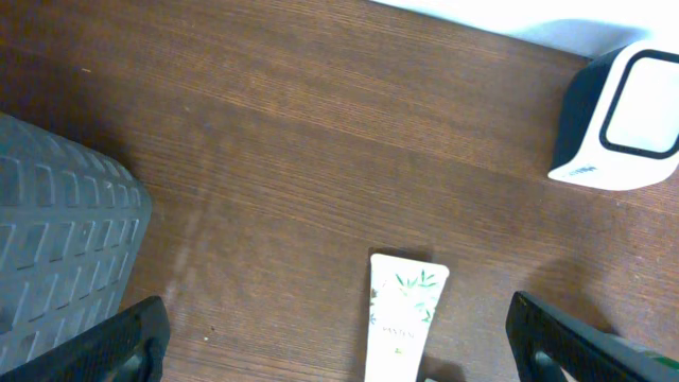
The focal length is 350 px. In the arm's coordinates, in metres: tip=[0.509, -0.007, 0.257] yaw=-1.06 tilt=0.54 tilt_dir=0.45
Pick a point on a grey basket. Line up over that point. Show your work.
Grey basket: at (74, 200)
Where the gripper would land: (330, 246)
Offset right in the picture ≈ -0.163 m
Offset up in the picture ≈ 0.037 m
Picture right, in the arm's axes = (cos(yaw), sin(yaw)) = (cos(-1.06), sin(-1.06)) = (0.489, -0.872)
Picture up, in the arm's axes = (-sin(yaw), cos(yaw)) = (0.872, 0.489)
Move = offset right × picture right + offset up × picture up = -0.163 × (0.489, -0.872) + 0.037 × (0.872, 0.489) = (-0.047, 0.160) m
Goal = tip + move = (0.509, -0.007) + (-0.047, 0.160) = (0.462, 0.153) m
Length of the move = √((-0.047)² + 0.160²) = 0.167 m
Lined up already (within 0.02 m)? 0.167 ≥ 0.02, so no
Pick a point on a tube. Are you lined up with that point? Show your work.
Tube: at (406, 280)
Where the gripper would land: (330, 246)
Offset right in the picture ≈ 0.074 m
Offset up in the picture ≈ -0.031 m
Picture right, in the arm's axes = (cos(yaw), sin(yaw)) = (cos(-1.06), sin(-1.06)) = (0.489, -0.872)
Picture up, in the arm's axes = (-sin(yaw), cos(yaw)) = (0.872, 0.489)
Move = offset right × picture right + offset up × picture up = 0.074 × (0.489, -0.872) + (-0.031) × (0.872, 0.489) = (0.009, -0.080) m
Goal = tip + move = (0.509, -0.007) + (0.009, -0.080) = (0.518, -0.087) m
Length of the move = √(0.009² + (-0.080)²) = 0.081 m
Lined up (within 0.02 m)? 0.081 ≥ 0.02, so no
